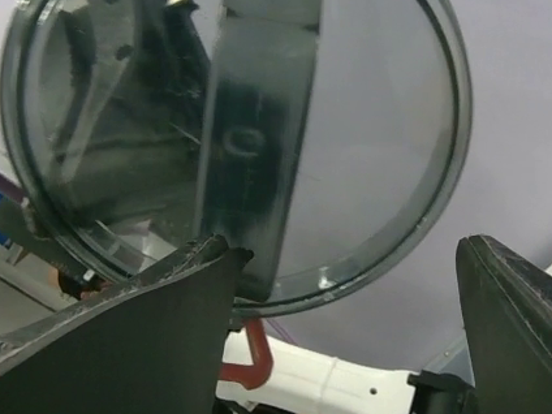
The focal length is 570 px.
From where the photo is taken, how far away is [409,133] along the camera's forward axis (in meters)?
0.18

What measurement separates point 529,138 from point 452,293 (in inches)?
10.05

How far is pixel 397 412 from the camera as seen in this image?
51.3cm

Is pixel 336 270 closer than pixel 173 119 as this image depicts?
No

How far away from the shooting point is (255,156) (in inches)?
6.02

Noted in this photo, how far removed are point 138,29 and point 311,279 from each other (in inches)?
3.72

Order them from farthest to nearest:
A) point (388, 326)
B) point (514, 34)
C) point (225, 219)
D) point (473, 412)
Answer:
point (388, 326) > point (514, 34) > point (473, 412) > point (225, 219)

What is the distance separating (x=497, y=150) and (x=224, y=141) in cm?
62.2

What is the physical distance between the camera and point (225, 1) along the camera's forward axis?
0.461 ft

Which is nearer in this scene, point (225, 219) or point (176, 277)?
point (176, 277)

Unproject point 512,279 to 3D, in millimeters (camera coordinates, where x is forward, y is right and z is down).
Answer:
(101, 44, 14)

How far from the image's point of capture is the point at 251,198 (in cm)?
15.7

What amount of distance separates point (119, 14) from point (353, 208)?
0.303 feet

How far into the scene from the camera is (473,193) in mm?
729

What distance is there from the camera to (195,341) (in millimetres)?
115

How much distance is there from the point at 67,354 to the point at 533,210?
0.74 meters

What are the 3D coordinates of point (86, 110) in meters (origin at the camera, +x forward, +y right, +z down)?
(0.175, -0.055, -0.029)

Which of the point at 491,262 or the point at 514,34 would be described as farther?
the point at 514,34

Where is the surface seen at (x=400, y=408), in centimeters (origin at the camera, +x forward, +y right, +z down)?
(51.5, 11.4, 18.3)

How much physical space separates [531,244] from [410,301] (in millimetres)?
195

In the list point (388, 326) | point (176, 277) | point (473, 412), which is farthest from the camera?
point (388, 326)

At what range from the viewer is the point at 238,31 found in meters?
0.14

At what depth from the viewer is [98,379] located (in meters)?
0.07
